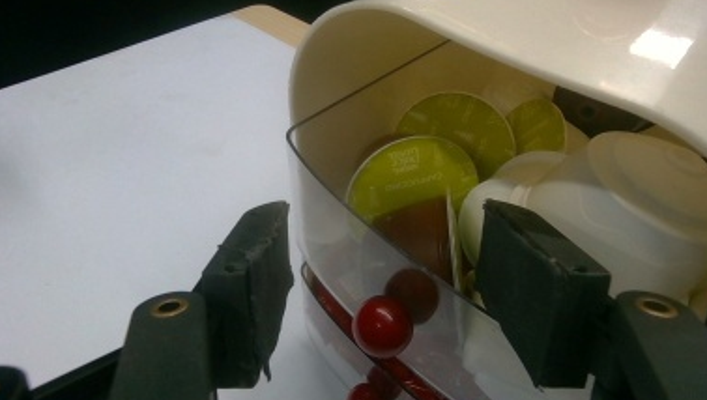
Range to the red knob at (382, 324)?
(A) 63 mm
(B) 96 mm
(C) 146 mm
(D) 41 mm
B
Going by depth from the camera, is pixel (62, 202) the nearer one relative to pixel (208, 98)?
(A) Yes
(B) No
A
Is it the case that pixel (156, 236) is closer to the camera than pixel (184, 21)?
(A) No
(B) Yes
B
Range to pixel (425, 165)?
(A) 14 mm
(B) 30 mm
(C) 145 mm
(D) 66 mm
C
How far into the scene is pixel (60, 53), counting from the camera?
(A) 536 mm
(B) 905 mm
A
Please report the distance between the lens and pixel (270, 378).
(A) 233 mm
(B) 119 mm
A
